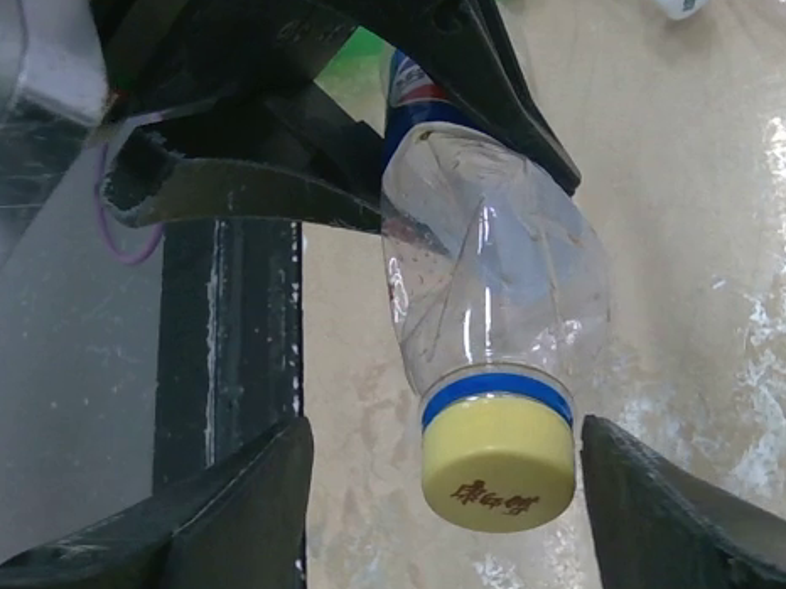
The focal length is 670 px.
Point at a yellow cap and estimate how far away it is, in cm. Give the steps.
Pixel: (500, 470)
Opposite edges: (424, 464), (574, 464)
Apparent size = 574 - 424 = 150 px
Real size ≈ 2.7 cm
Distance = focal length * real size / apparent size = 670 * 2.7 / 150 = 12.1 cm
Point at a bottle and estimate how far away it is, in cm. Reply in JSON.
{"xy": [496, 262], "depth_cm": 13.8}
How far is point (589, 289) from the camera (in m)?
0.149
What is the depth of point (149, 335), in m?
0.449
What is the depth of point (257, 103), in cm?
16.8
